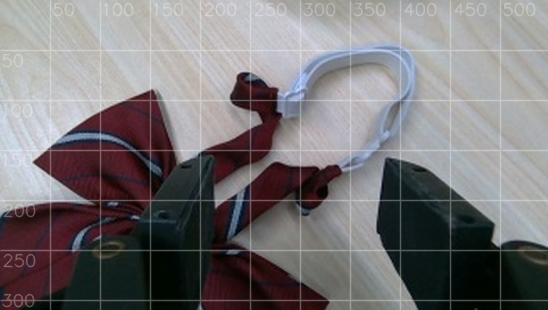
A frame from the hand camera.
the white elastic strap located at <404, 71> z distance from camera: 166mm
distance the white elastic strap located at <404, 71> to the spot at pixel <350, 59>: 25mm
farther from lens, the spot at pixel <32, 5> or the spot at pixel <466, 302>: the spot at pixel <32, 5>
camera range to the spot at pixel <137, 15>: 181mm
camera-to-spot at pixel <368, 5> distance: 180mm
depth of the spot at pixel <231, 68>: 173mm
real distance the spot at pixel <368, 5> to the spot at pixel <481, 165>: 91mm
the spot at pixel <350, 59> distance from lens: 168mm
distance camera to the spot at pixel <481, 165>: 159mm
